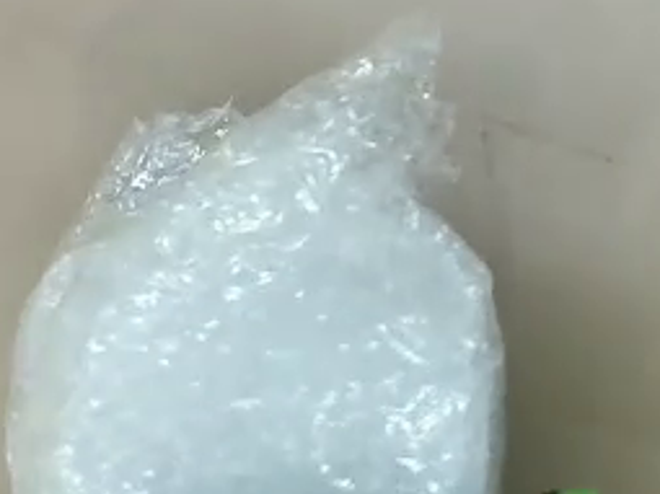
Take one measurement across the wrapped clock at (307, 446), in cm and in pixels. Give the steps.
Real size ≈ 6.3 cm
Edge pixels: (11, 477), (500, 426)
Apparent size = √((500 − 11)² + (477 − 426)²) = 492 px
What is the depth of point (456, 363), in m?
0.107
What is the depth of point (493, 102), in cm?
16.1
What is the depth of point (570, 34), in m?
0.158
